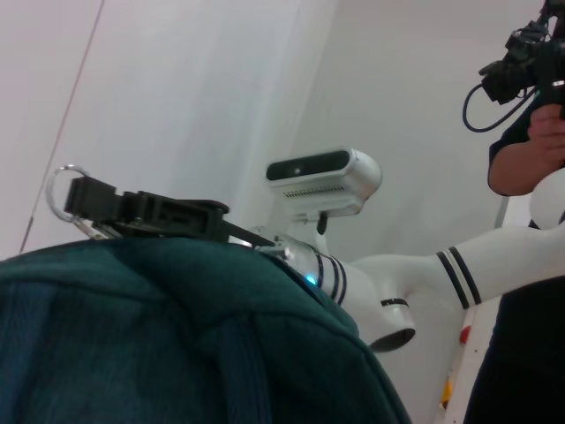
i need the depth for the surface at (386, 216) 5.0 feet
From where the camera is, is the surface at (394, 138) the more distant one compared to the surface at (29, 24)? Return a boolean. True
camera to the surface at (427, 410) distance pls 4.8 feet
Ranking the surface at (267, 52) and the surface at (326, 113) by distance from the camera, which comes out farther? The surface at (326, 113)
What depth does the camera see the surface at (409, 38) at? 5.1 feet
